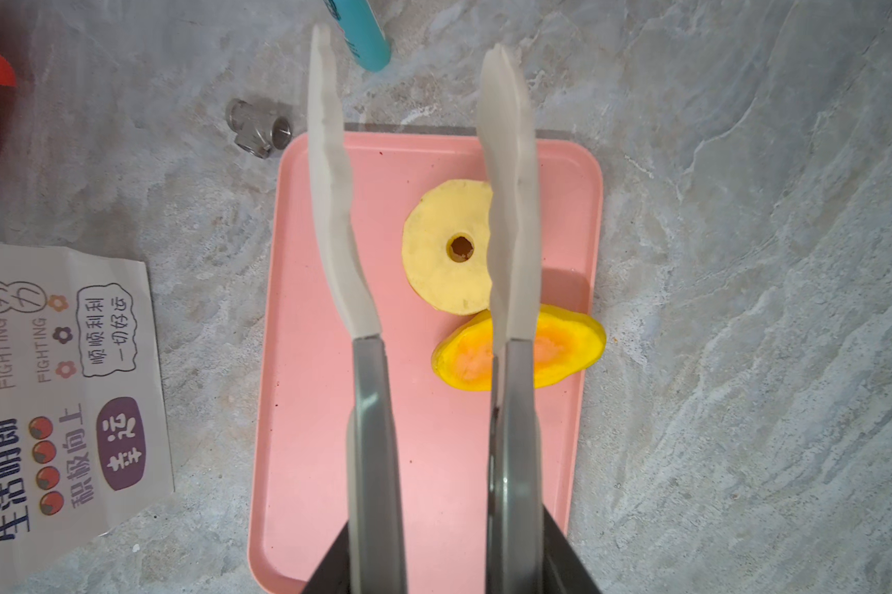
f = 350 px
<question>What's the approach distance from the fingertips to the blue bottle located at (x=344, y=12)?</question>
<answer>Approximately 24.8 cm.</answer>
<question>If the end effector travels 30 cm straight along where it's pointed, does it stop short of the pink tray located at (x=402, y=164)? Answer yes or no.</question>
<answer>No.</answer>
<question>What left/right and up/down correction puts the blue bottle located at (x=344, y=12) dead ahead of the jaws?</question>
<answer>6.9 cm left and 15.8 cm up.</answer>
<question>In the photo, does the pink tray located at (x=402, y=164) appear to the left of the hand? Answer yes or no.</question>
<answer>Yes.</answer>
<question>Do the fingers need to come up or go down in the wrist cam's view to aim at the pink tray located at (x=402, y=164)?</question>
<answer>Up.</answer>
